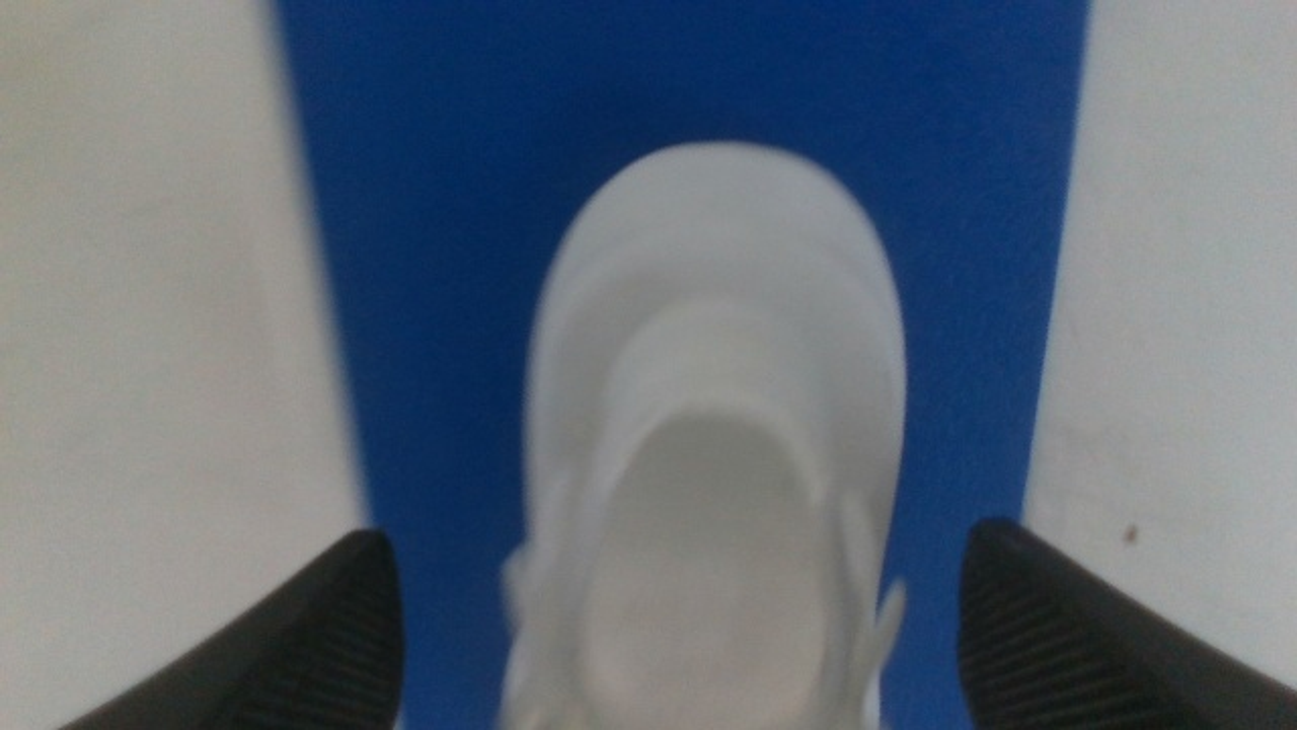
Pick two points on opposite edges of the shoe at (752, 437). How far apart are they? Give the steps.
Real size ≈ 6.2 cm
Endpoints: (528, 435), (901, 439)
Apparent size = √((901 - 528)² + (439 - 435)²) = 373 px
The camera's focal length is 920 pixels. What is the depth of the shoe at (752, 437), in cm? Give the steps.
Depth = focal length × real size / apparent size = 920 × 6.2 / 373 = 15.3 cm
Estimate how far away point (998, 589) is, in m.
0.11
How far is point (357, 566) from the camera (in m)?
0.11
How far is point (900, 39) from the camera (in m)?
0.13
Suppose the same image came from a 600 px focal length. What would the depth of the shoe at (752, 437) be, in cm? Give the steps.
Depth = focal length × real size / apparent size = 600 × 6.2 / 373 = 10.0 cm
